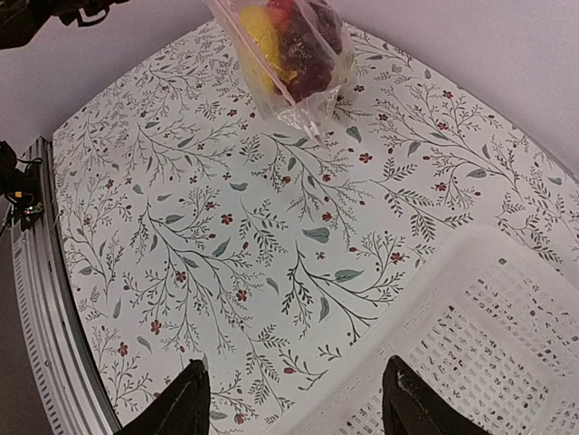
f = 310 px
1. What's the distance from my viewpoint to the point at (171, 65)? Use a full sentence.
The camera is separated from the point at (171, 65) by 61.3 cm.
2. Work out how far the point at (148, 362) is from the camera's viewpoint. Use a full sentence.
Seen from the camera, the point at (148, 362) lies at a depth of 32.7 cm.
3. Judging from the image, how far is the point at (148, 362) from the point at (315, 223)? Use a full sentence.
Measured point to point, the point at (148, 362) and the point at (315, 223) are 27.3 cm apart.
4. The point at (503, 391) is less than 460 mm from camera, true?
Yes.
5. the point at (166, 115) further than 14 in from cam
Yes.
